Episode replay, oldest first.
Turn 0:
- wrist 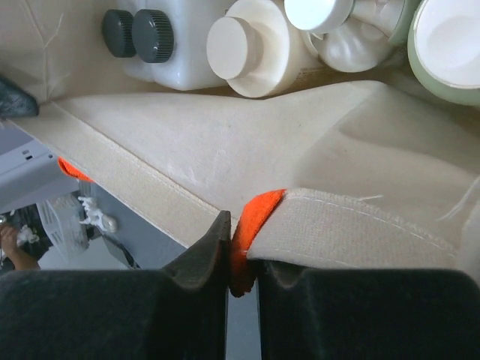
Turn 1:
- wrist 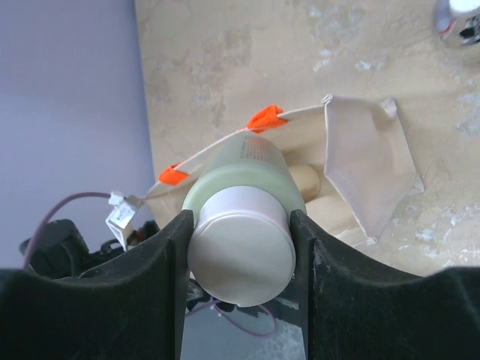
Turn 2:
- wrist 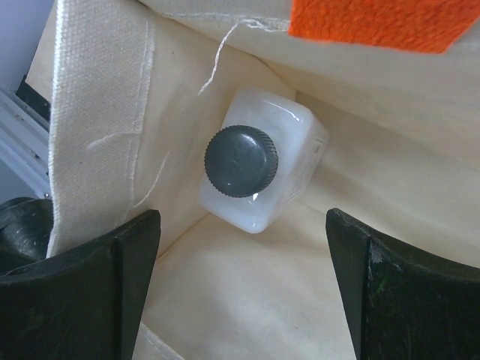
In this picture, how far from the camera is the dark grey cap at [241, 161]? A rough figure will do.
The camera depth at the dark grey cap at [241, 161] is 140 millimeters.
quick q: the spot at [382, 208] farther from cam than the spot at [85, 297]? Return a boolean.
true
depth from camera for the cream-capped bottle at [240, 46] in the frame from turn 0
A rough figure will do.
The camera depth at the cream-capped bottle at [240, 46] in the frame from turn 0 is 187 millimeters.
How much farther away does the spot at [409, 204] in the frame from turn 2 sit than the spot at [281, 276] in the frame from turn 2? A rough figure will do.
The additional distance from the camera to the spot at [409, 204] in the frame from turn 2, beyond the spot at [281, 276] in the frame from turn 2, is 88 millimeters.
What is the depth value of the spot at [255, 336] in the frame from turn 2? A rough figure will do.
The spot at [255, 336] in the frame from turn 2 lies at roughly 159 millimeters from the camera.
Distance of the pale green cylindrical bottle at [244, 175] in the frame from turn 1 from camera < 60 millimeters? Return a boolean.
false
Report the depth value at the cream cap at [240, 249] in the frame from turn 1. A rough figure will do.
The z-distance from the camera to the cream cap at [240, 249] in the frame from turn 1 is 123 millimeters.
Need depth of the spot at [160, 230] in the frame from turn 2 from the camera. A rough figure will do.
The range from the camera to the spot at [160, 230] in the frame from turn 2 is 151 millimeters.
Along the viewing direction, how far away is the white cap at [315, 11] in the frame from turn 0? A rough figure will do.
The distance between the camera and the white cap at [315, 11] in the frame from turn 0 comes out to 144 millimeters.
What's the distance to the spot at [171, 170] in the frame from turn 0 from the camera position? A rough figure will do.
The spot at [171, 170] in the frame from turn 0 lies at roughly 183 millimeters from the camera.
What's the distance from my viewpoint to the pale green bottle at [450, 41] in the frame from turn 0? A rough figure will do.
The distance between the camera and the pale green bottle at [450, 41] in the frame from turn 0 comes out to 115 millimeters.
